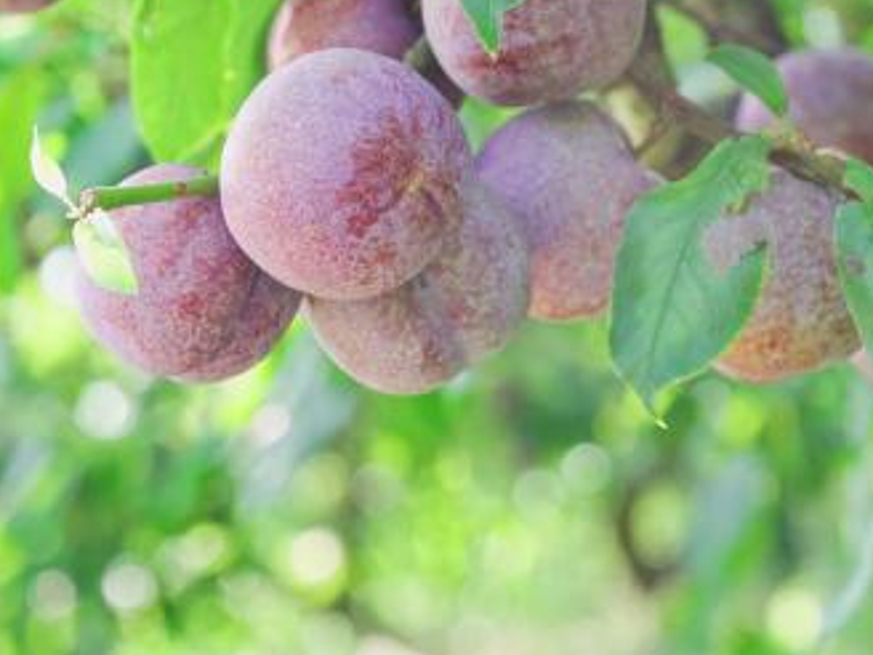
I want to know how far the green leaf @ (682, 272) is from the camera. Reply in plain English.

The distance from the camera to the green leaf @ (682, 272) is 61.8 centimetres.

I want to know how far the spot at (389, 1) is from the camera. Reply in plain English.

The distance from the camera to the spot at (389, 1) is 68.1 centimetres.

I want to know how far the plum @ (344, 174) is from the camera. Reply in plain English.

The distance from the camera to the plum @ (344, 174) is 60.7 centimetres.

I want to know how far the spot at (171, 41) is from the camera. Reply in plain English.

The distance from the camera to the spot at (171, 41) is 72.9 centimetres.

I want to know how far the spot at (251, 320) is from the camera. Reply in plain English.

The distance from the camera to the spot at (251, 320) is 63.8 centimetres.

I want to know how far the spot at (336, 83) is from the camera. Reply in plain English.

The distance from the camera to the spot at (336, 83) is 61.6 centimetres.

